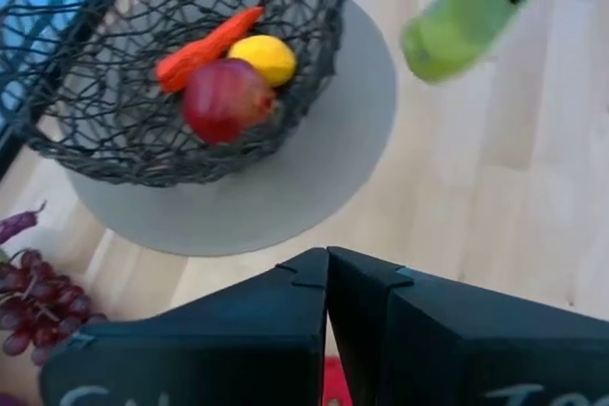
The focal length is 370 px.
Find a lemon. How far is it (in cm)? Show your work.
Location: (262, 56)
Endpoints: (241, 39), (292, 74)
Apparent size = √((292 − 241)² + (74 − 39)²) = 62 px
Real size ≈ 6.2 cm
Depth = focal length × real size ÷ apparent size = 370 × 6.2 ÷ 62 = 37.0 cm
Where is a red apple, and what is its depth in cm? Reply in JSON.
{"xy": [226, 100], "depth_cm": 31.4}
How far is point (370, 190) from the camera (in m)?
0.36
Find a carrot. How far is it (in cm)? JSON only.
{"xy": [208, 47], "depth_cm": 39.6}
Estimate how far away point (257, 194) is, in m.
0.37
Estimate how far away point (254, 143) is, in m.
0.29
